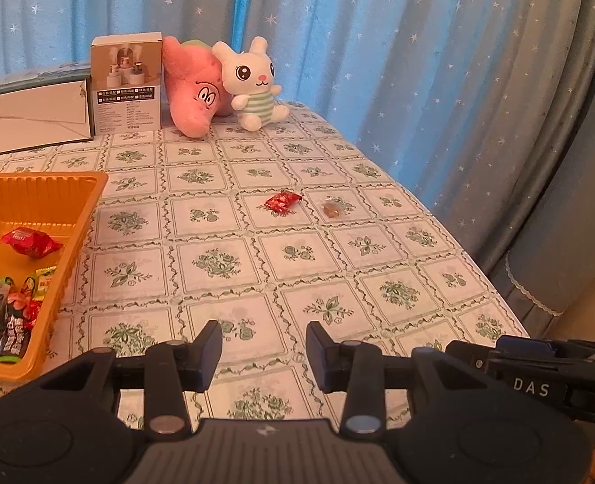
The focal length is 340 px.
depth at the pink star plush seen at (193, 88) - 565 millimetres
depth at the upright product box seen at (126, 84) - 498 millimetres
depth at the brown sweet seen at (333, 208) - 476 millimetres
